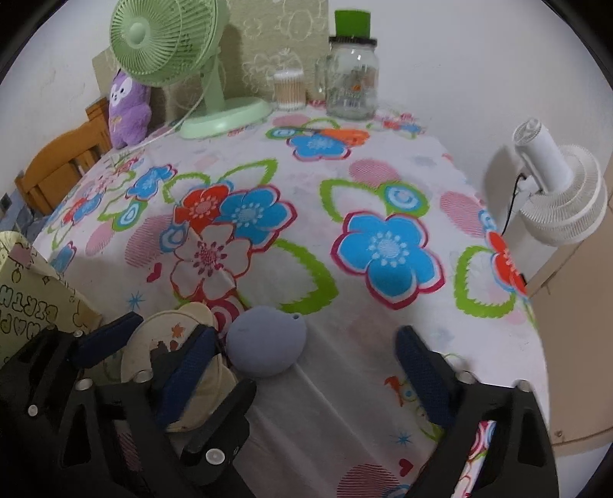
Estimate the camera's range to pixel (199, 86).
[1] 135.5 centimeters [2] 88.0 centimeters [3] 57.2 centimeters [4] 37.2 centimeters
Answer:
4
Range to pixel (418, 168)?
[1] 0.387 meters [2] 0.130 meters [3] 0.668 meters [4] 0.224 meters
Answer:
4
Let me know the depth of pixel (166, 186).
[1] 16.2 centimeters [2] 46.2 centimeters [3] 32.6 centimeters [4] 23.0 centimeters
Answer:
4
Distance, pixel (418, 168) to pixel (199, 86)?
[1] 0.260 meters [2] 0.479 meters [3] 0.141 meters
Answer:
2
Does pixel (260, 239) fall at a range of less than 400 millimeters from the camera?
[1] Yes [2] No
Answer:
1
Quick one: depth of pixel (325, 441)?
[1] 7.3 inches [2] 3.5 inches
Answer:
2
